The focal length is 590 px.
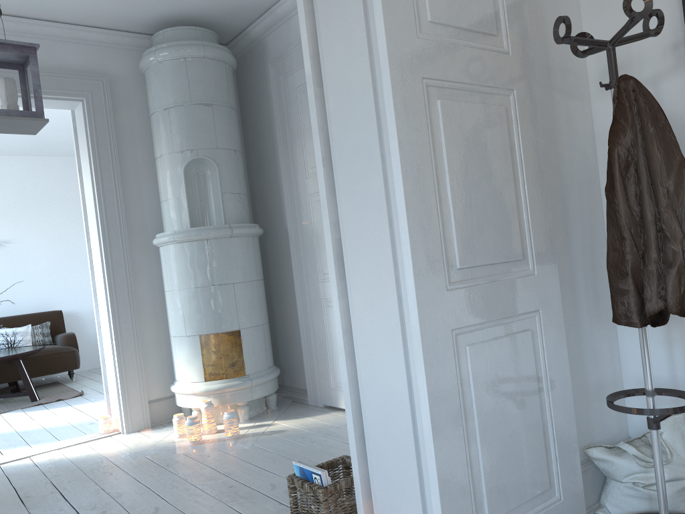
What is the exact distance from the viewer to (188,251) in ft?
13.0

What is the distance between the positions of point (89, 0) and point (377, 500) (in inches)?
137

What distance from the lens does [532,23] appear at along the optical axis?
7.06ft

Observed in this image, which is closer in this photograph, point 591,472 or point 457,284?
point 457,284

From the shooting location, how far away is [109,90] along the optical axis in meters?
4.17

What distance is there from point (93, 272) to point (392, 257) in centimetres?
329

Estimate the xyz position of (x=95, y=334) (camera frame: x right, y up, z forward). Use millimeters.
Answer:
(-3261, -876, 7826)

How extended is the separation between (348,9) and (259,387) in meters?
2.87

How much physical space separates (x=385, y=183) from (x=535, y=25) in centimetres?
98

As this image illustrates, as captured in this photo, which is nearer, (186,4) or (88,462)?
(88,462)

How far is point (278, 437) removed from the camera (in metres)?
3.57

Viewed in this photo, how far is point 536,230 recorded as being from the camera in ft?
6.38

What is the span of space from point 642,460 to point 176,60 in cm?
356

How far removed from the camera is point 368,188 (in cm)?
174

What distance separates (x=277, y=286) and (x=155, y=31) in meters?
2.06

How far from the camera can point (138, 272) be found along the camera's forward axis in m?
4.26

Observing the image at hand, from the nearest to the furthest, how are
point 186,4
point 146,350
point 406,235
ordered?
point 406,235 → point 186,4 → point 146,350

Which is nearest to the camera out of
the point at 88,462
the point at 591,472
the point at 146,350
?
the point at 591,472

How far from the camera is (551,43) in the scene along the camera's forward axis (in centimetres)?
221

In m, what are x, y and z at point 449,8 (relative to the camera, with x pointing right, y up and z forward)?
(0.32, 0.77, 1.76)

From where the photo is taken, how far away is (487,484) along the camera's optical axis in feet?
5.67

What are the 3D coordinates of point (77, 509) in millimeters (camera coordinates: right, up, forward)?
(-1233, -1123, 2758)

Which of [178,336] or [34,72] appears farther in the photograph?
[178,336]
